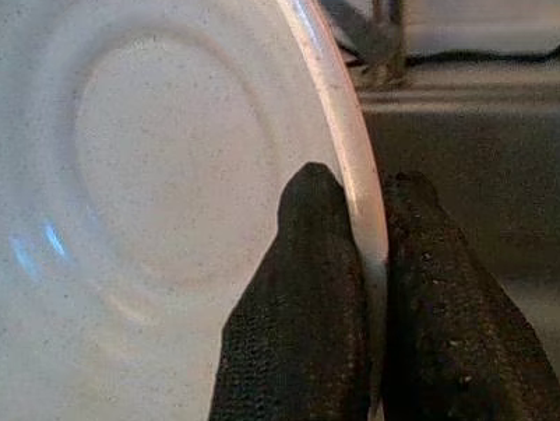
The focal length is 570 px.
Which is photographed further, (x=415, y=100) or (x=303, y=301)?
(x=415, y=100)

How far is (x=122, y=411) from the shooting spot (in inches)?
6.30

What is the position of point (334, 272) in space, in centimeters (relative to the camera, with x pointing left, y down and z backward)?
(-0.7, 0.7, -6.7)

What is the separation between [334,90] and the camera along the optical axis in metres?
0.070

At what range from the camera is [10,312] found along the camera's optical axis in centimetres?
17.0

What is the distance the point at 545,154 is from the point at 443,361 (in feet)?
1.217

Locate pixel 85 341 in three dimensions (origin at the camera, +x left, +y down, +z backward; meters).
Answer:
(0.055, 0.037, -0.167)

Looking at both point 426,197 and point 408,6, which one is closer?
point 426,197

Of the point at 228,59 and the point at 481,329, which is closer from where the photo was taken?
the point at 481,329

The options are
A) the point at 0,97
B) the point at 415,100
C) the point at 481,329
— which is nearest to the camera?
the point at 481,329

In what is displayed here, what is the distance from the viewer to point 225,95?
0.125m

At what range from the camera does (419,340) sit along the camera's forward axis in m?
0.064

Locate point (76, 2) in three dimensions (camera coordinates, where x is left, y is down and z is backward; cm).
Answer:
(5.0, -5.1, -13.5)

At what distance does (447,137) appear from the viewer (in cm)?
40.0

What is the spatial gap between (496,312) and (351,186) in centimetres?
2.3

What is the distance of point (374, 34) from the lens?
0.388 metres

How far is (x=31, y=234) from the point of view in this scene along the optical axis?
16.9 cm

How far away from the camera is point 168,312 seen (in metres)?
0.158

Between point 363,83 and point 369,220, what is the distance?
369mm

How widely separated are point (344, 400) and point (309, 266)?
1.7 centimetres

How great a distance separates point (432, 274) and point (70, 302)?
0.130m

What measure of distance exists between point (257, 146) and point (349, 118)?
0.055 meters

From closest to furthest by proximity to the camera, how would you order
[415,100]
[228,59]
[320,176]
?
[320,176]
[228,59]
[415,100]
